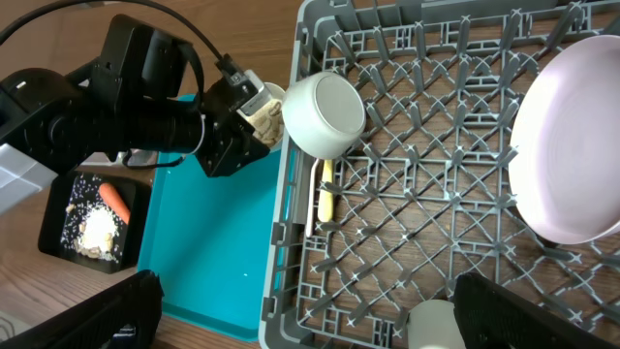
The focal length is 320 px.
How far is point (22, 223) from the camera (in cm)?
77.6
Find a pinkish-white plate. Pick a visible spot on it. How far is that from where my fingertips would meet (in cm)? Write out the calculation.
Where the fingertips would meet: at (306, 288), depth ≈ 9.5 cm
Pinkish-white plate: at (565, 140), depth ≈ 30.6 cm
Ahead = object depth - fingertip depth = 30.6 - 9.5 = 21.1 cm
Right of the fingertips ≈ 25.4 cm
Down from the fingertips ≈ -6.7 cm
Total distance = √(ahead² + right² + down²) = √(21.1² + 25.4² + (-6.7)²) = 33.7 cm
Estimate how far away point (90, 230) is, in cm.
66.1
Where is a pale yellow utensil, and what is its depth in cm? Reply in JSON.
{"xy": [325, 197], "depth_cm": 45.0}
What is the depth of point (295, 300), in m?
0.448
